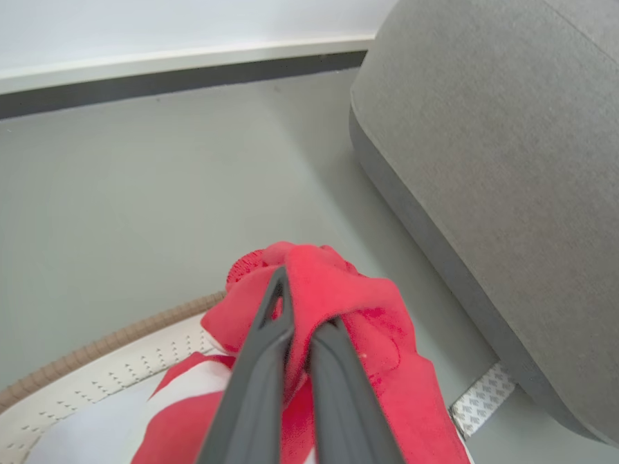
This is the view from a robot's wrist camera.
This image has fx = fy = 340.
Query: Tell me: the spot at pixel [614, 409] or the spot at pixel [515, 340], which is nearer the camera?
Result: The spot at pixel [614, 409] is in front.
Query: Would you say the spot at pixel [516, 237] or the spot at pixel [50, 94] is farther from the camera?
Result: That's the spot at pixel [50, 94].
Query: Tell me how much more distant the spot at pixel [57, 67] is than the spot at pixel [580, 153].
Result: The spot at pixel [57, 67] sits 0.129 m further back.
Query: Guess how far the spot at pixel [404, 33] is from the lens.
Result: It's about 0.396 m away.
